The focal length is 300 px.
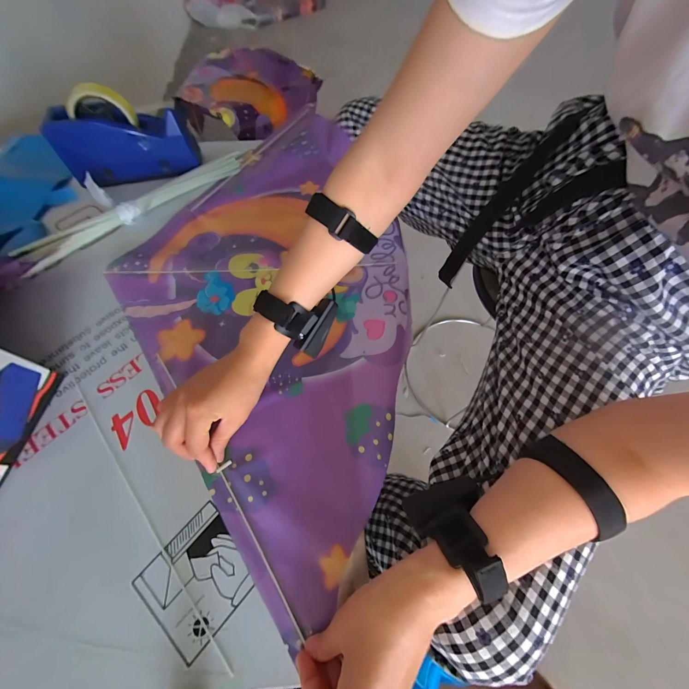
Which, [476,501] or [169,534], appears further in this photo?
[169,534]

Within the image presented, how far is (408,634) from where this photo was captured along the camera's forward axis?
21.4 centimetres

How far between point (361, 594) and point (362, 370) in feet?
0.719

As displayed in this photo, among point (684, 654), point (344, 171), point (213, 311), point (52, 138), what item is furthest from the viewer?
point (684, 654)

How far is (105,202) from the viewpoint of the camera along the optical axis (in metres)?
0.494

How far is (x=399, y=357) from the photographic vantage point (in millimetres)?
398

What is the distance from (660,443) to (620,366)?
12.8 centimetres

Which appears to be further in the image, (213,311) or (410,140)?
(213,311)

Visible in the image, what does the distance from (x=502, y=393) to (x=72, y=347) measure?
0.538 metres

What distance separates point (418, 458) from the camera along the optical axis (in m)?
0.787

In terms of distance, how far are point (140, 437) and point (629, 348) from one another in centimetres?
54.4

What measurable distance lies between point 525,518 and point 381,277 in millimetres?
331

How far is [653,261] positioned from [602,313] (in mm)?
71

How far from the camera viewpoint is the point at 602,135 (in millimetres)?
300

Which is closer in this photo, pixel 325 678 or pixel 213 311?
pixel 325 678

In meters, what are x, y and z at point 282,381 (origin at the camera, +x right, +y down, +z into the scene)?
(-0.078, 0.046, 0.374)

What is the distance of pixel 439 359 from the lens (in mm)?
893

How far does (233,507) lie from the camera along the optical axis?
312 mm

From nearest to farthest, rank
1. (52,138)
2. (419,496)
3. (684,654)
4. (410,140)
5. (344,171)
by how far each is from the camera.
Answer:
(410,140) → (344,171) → (419,496) → (52,138) → (684,654)

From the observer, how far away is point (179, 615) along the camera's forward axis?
0.275m

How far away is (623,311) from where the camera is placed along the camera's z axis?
312mm

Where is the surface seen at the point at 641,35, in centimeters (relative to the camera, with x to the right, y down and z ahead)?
(16.2, -16.8, 16.3)

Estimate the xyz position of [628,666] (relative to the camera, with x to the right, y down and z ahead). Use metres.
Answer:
(0.544, 0.616, 0.573)
